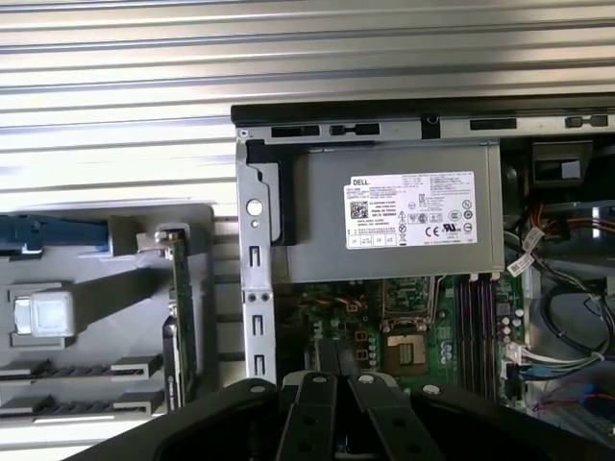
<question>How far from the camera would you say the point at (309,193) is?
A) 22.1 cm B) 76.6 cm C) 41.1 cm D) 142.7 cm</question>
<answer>A) 22.1 cm</answer>
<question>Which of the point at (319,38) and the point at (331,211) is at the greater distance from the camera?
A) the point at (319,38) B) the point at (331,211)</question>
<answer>A) the point at (319,38)</answer>
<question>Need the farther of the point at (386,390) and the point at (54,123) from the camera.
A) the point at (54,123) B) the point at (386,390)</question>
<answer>A) the point at (54,123)</answer>
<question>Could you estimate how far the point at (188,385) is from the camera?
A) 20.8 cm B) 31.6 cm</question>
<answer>B) 31.6 cm</answer>
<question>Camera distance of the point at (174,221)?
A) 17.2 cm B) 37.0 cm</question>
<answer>B) 37.0 cm</answer>
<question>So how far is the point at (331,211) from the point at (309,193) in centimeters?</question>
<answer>1.6 cm</answer>
